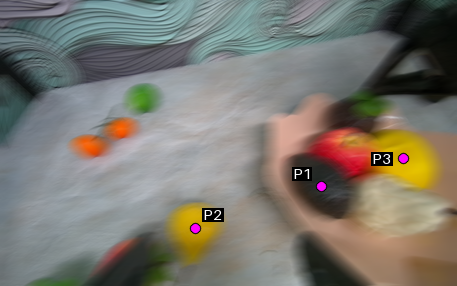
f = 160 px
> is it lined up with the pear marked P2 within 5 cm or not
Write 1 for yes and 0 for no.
0
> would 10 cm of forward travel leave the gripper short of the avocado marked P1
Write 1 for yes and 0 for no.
0
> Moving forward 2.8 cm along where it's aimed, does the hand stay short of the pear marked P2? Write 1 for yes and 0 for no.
1
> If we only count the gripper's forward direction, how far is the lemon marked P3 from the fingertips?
Looking down the gripper's axis, the fingertips are behind the lemon marked P3 by 10.2 cm.
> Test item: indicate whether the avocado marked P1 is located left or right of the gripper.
To grasp the avocado marked P1, the jaws have to slide right.
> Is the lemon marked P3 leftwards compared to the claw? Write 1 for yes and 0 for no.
0
